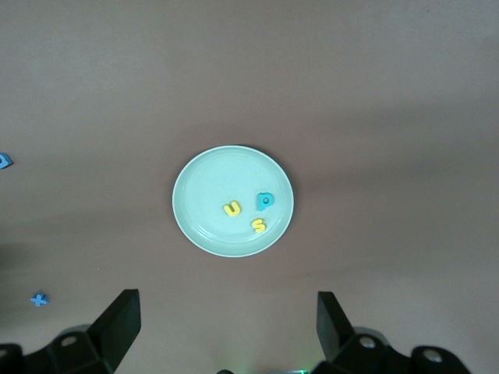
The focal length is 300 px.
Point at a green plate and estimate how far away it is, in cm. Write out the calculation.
Location: (203, 188)
Edge pixels: (191, 159), (274, 242)
Apparent size = sqrt((274 - 191)^2 + (242 - 159)^2) = 117 px
Actual size: about 19.7 cm
Distance from the camera = focal length * actual size / apparent size = 300 * 19.7 / 117 = 50.5 cm
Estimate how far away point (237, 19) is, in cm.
42.1
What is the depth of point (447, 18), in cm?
42.1
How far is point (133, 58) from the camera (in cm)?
43.8
